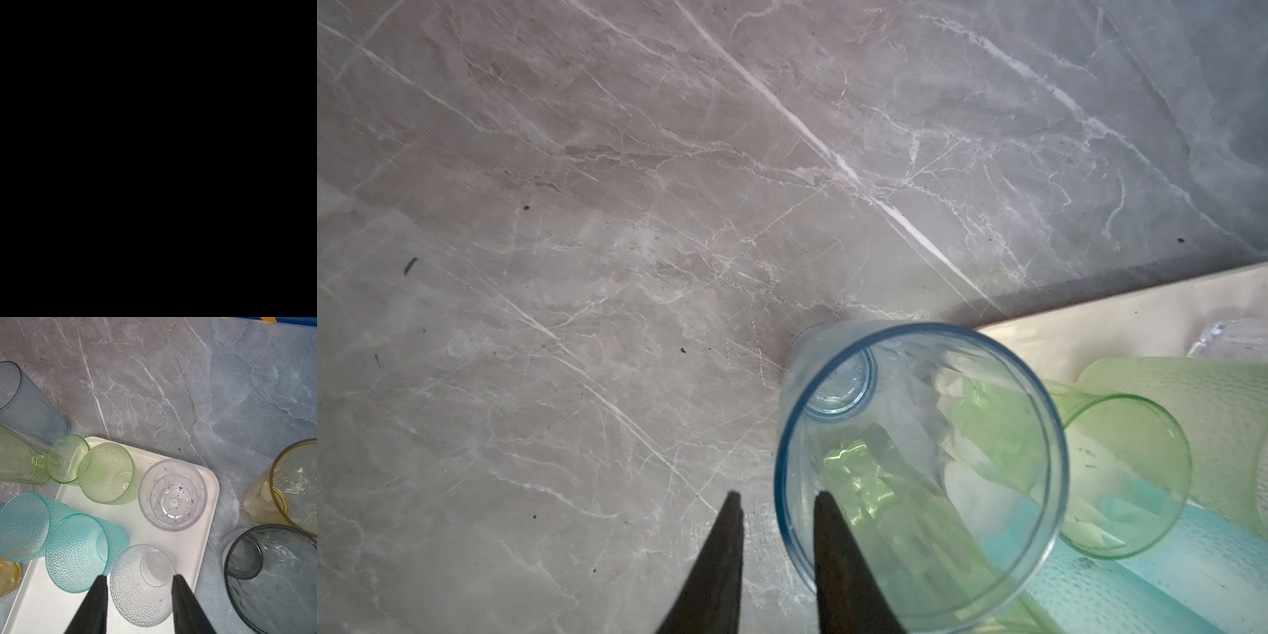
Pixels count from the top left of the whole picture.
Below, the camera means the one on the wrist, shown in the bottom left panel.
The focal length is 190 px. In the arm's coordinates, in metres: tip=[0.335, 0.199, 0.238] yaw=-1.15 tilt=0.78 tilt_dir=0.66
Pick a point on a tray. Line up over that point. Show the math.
Tray: at (40, 606)
Where the gripper would land: (172, 550)
Gap right in the image ≈ -0.224 m
Gap up in the image ≈ -0.086 m
Image right, in the arm's axes = (cos(yaw), sin(yaw)) = (cos(-1.15), sin(-1.15)) = (0.408, -0.913)
Image up, in the arm's axes = (-sin(yaw), cos(yaw)) = (0.913, 0.408)
Move = gap right * image right + gap up * image up = -0.224 * (0.408, -0.913) + (-0.086) * (0.913, 0.408) = (-0.170, 0.169) m
Goal = tip + move = (0.335, 0.199) + (-0.170, 0.169) = (0.165, 0.368) m
Length of the move = sqrt((-0.170)^2 + 0.169^2) = 0.240 m
Already lined up (within 0.02 m)? 0.240 >= 0.02, so no
